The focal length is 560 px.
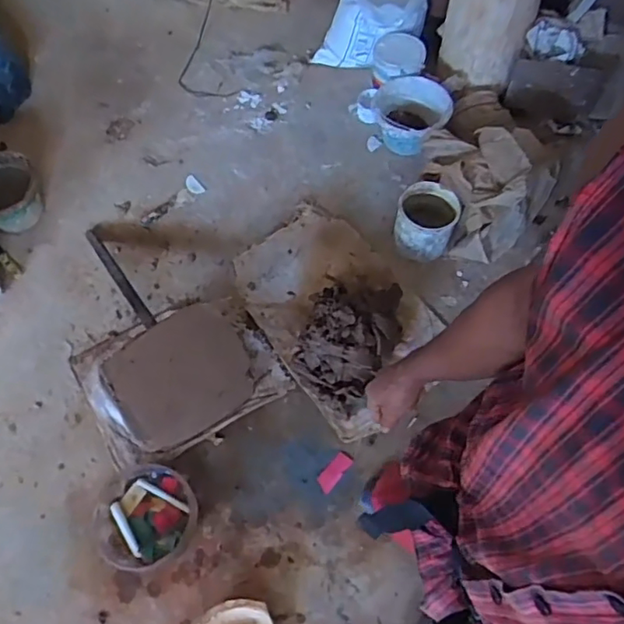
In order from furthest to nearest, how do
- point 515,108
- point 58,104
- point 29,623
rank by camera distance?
point 58,104
point 515,108
point 29,623

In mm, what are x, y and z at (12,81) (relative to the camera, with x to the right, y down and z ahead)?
(-995, -767, 1859)

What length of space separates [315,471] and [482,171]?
3.116 ft

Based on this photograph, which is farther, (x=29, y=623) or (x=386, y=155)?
(x=386, y=155)

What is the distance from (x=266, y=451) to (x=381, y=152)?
1.039 metres

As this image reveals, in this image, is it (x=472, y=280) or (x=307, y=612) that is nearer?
(x=307, y=612)

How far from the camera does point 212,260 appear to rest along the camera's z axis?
5.642ft

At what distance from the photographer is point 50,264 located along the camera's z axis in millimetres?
1719

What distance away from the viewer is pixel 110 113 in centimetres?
202.7

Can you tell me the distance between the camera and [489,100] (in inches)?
69.57

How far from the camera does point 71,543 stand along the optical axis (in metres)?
1.390

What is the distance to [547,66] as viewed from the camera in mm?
1739

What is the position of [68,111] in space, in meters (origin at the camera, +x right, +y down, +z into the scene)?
(-0.862, -0.708, 1.976)

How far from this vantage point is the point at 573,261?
0.891 ft

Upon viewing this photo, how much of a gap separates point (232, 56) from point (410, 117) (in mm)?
774

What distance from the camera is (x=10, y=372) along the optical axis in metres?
1.567

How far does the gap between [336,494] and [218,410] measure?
0.371 m

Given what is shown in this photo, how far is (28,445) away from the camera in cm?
150.7

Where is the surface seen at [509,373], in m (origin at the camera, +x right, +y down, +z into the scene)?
(0.194, 0.061, 0.550)

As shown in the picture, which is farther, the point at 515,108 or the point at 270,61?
the point at 270,61

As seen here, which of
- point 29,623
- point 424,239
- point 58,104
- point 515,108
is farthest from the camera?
point 58,104

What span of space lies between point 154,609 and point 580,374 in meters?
1.343

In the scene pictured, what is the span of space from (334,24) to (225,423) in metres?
1.404
